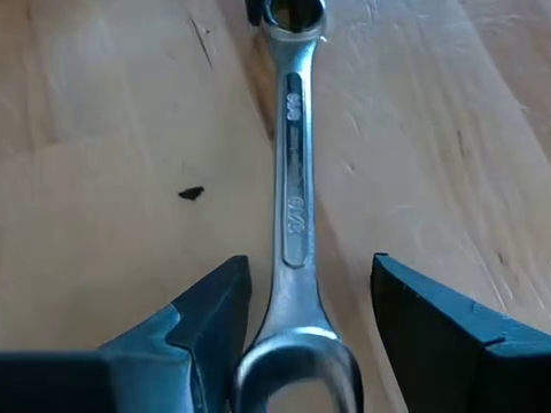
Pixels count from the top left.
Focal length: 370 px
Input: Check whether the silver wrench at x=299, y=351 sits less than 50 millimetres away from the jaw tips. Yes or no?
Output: yes
